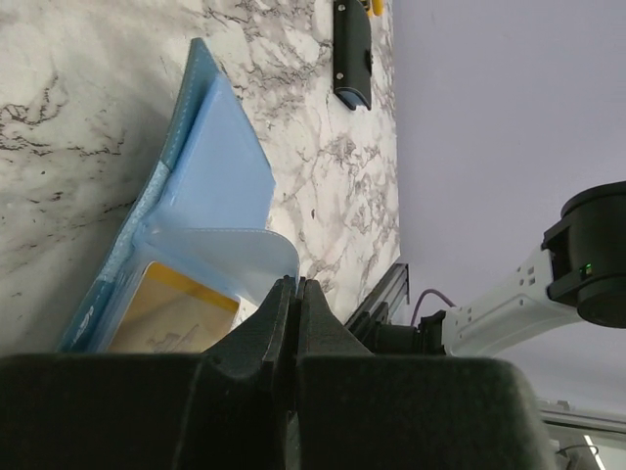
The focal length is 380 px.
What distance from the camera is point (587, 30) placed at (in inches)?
25.27

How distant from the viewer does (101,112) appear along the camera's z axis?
0.503 feet

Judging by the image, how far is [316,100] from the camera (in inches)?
14.51

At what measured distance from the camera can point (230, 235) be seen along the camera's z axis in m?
0.145

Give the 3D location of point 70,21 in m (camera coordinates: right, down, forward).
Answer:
(-0.092, -0.082, 0.141)

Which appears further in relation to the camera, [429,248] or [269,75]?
[429,248]

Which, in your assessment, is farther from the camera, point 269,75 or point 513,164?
point 513,164

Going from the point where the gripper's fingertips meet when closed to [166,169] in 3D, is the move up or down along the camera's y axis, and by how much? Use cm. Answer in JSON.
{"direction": "up", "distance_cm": 4.5}

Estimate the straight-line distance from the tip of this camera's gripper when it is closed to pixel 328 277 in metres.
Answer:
0.254

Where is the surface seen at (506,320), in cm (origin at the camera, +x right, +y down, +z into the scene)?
(18.1, 7.7, 36.3)

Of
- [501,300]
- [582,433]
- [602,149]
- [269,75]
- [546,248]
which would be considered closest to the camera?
[269,75]

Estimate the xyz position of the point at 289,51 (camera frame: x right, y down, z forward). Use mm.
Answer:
(-22, -153, 311)

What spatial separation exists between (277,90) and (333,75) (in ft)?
0.460

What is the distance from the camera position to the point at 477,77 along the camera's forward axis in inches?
27.95

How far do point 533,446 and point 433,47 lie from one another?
0.820m

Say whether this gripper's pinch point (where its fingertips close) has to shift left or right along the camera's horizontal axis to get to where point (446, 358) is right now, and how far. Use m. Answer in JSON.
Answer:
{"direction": "right", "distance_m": 0.018}

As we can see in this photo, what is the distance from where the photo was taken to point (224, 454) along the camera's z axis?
4.7cm

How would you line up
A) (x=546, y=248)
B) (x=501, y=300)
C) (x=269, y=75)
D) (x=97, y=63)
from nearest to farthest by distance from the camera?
(x=97, y=63)
(x=269, y=75)
(x=546, y=248)
(x=501, y=300)

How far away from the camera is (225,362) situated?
71mm

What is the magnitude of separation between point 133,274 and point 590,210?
0.311 meters

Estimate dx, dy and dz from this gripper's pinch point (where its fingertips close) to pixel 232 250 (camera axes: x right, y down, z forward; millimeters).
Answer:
(-27, -15, 3)

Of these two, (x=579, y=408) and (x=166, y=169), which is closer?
(x=166, y=169)

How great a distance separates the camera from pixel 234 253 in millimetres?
154

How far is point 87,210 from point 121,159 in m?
0.028

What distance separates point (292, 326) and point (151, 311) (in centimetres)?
7.0

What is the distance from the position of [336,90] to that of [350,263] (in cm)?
20.1

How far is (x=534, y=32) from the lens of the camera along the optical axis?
66.7 centimetres
